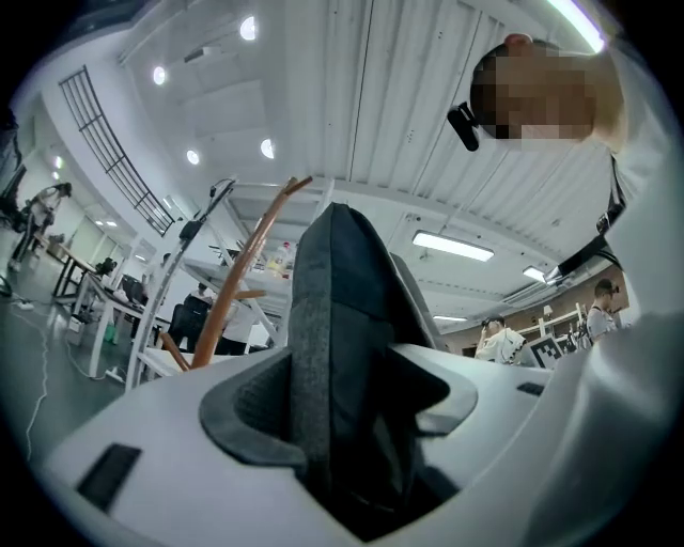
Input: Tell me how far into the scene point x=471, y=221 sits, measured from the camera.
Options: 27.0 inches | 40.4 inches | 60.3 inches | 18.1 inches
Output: 60.3 inches
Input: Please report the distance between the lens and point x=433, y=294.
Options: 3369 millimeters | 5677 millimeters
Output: 3369 millimeters
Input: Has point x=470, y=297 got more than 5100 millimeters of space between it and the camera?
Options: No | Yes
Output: No
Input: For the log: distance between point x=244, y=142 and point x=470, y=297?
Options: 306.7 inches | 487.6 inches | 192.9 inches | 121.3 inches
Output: 192.9 inches
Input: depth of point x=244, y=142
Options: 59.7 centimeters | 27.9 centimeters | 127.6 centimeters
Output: 127.6 centimeters
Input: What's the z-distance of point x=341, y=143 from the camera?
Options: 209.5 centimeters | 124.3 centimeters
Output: 124.3 centimeters
